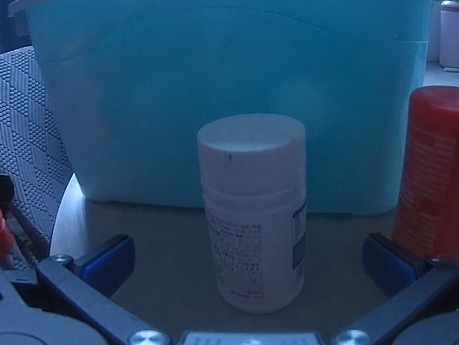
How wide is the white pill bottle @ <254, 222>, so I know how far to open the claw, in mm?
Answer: 44 mm
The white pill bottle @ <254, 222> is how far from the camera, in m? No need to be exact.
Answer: 0.14 m
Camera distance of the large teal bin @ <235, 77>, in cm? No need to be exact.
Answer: 20 cm
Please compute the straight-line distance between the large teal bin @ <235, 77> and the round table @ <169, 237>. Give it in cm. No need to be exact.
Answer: 11 cm
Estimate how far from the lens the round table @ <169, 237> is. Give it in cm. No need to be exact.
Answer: 23 cm
